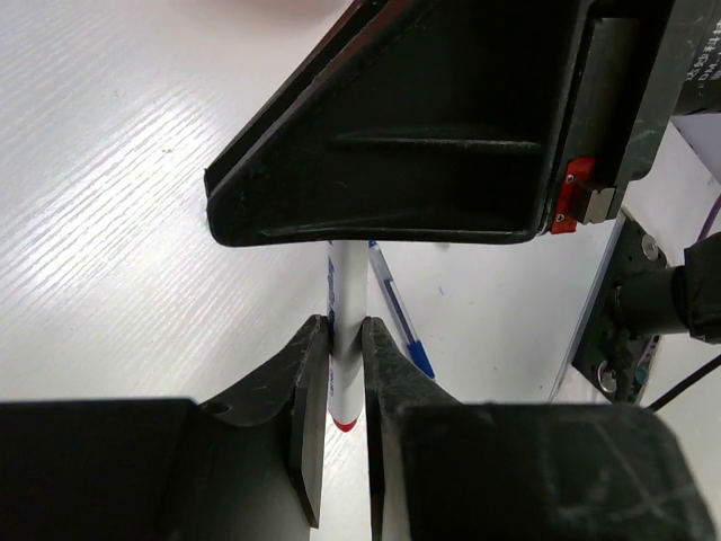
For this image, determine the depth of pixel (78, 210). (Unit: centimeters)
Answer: 23.8 centimeters.
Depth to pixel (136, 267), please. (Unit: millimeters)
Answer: 247 millimeters.
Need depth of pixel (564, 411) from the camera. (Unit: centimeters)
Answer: 3.3 centimeters.
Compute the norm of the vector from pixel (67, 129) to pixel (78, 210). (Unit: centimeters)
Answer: 4.7 centimeters.
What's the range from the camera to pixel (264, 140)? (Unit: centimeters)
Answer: 10.0 centimeters.
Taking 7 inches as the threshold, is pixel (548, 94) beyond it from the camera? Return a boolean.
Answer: False
